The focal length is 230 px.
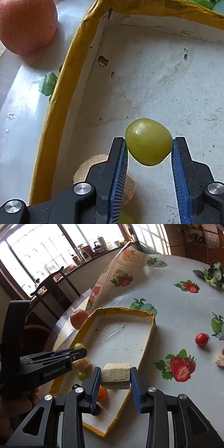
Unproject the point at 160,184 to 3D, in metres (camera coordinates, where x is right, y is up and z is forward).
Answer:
(0.039, -0.063, 0.189)

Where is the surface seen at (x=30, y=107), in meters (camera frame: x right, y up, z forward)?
(-0.082, 0.003, 0.222)

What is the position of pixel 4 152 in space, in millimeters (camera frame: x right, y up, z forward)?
(-104, -41, 207)

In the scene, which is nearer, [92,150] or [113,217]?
[113,217]

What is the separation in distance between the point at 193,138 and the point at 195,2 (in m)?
0.166

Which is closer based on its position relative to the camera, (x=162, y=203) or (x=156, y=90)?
(x=162, y=203)

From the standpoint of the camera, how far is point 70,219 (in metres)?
0.070

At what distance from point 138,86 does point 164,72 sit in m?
0.030

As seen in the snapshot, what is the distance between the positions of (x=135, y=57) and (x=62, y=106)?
0.093 meters

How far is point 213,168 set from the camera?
0.625 ft

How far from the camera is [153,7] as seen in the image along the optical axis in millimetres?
212

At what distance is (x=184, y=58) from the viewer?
22.7cm

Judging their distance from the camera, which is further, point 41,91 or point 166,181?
point 41,91

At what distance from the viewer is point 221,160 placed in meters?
0.193

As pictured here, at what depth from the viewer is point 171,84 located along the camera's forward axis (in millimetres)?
219

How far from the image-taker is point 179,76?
22.1cm

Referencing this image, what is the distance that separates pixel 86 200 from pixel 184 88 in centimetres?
16.7

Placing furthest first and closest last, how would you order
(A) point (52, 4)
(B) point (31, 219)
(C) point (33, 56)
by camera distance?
(C) point (33, 56) → (A) point (52, 4) → (B) point (31, 219)

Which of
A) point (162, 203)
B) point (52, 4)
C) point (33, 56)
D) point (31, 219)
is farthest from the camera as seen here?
point (33, 56)

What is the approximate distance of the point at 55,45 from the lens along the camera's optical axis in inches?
9.53

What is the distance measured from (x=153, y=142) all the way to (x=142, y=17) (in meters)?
0.159

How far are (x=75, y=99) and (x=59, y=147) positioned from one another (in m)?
0.044

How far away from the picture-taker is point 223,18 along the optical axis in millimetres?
204
